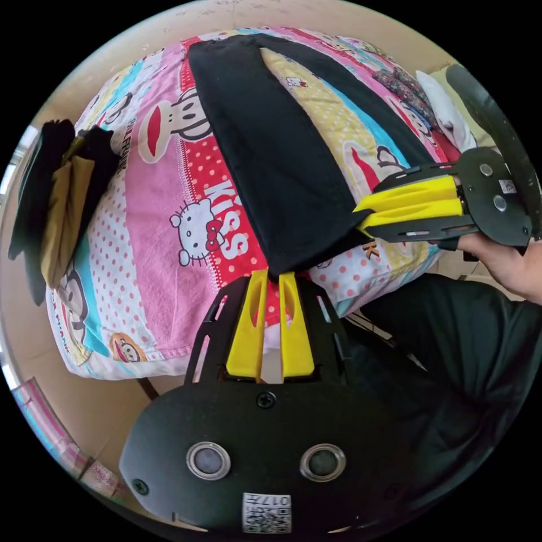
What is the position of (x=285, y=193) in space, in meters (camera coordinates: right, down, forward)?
(0.033, -0.225, 0.398)

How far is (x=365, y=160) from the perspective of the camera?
0.42 meters

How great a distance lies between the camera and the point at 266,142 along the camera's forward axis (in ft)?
1.29

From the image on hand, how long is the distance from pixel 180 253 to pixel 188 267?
0.05 m

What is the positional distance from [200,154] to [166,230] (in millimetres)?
267

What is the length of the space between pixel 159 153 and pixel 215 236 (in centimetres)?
41.3

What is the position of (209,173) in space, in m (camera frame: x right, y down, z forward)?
(-0.194, -0.312, 0.399)

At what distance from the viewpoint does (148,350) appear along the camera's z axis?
1.193 feet

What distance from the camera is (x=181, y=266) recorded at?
15.64 inches

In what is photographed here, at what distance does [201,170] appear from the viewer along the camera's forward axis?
396mm

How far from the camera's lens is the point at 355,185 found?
0.41 metres

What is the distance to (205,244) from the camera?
0.40 metres

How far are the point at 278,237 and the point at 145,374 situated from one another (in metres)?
0.65

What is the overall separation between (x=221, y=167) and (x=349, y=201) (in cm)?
39.3

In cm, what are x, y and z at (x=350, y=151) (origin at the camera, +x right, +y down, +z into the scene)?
(27.2, -43.9, 41.8)

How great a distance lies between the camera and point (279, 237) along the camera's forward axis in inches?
15.60

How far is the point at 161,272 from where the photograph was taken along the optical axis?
383 millimetres

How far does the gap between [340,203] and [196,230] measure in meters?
0.41
